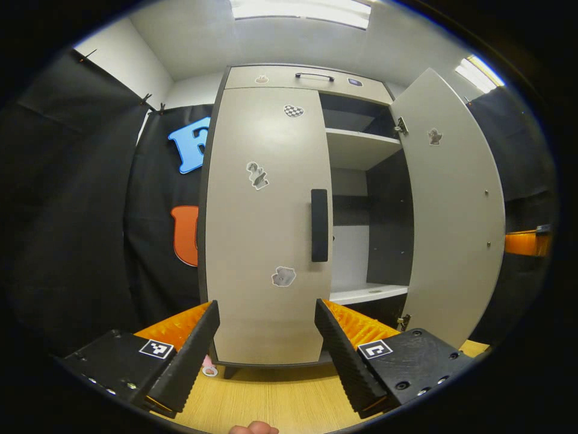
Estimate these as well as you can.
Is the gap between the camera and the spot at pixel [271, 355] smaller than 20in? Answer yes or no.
Yes
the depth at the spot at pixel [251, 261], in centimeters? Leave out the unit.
33.5
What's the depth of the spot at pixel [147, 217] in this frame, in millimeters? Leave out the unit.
644
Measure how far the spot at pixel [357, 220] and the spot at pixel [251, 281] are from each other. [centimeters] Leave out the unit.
45.6
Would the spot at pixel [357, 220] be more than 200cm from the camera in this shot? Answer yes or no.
No
